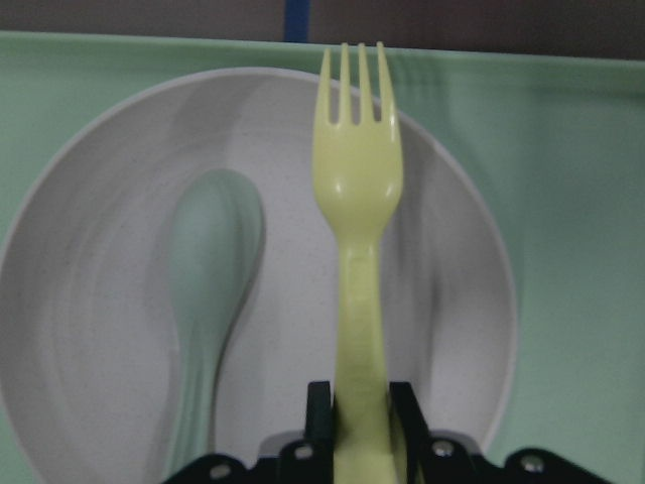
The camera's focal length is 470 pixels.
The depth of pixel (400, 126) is 6.5 in.
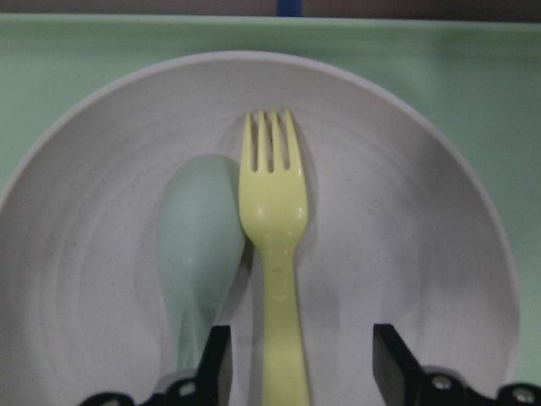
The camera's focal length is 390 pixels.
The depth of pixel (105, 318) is 6.4 in.
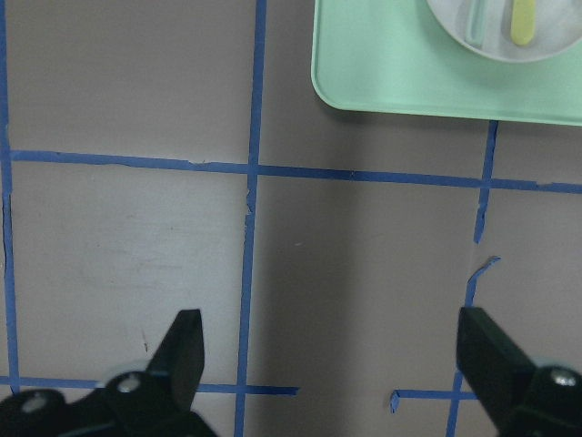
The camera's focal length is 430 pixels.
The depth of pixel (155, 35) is 15.6 in.
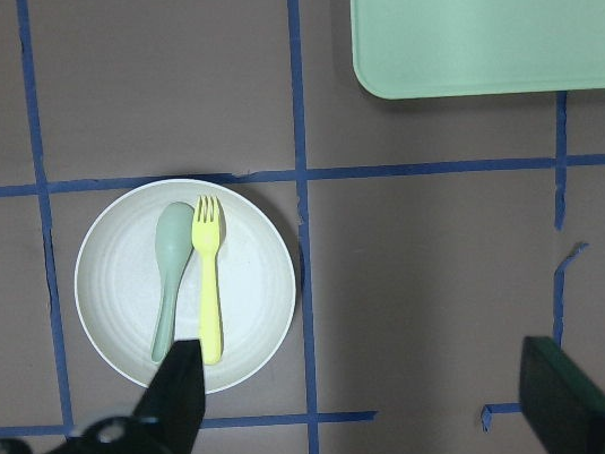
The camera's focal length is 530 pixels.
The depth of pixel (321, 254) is 19.5 in.
